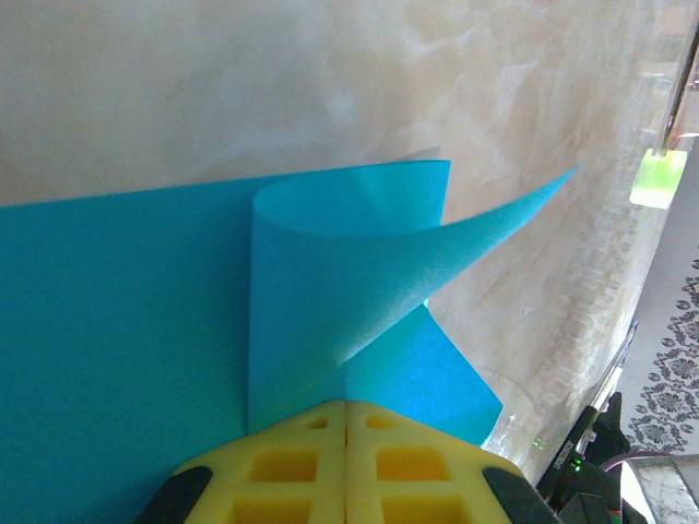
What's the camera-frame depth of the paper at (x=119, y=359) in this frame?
5.3 centimeters.
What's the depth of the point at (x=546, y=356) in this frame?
23.4 centimeters.
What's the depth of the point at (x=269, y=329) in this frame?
6.8 centimeters.
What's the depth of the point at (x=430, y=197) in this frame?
9.0 centimeters.
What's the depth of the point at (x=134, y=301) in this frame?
5.2 centimeters.
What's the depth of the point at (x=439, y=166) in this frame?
9.1 centimeters.
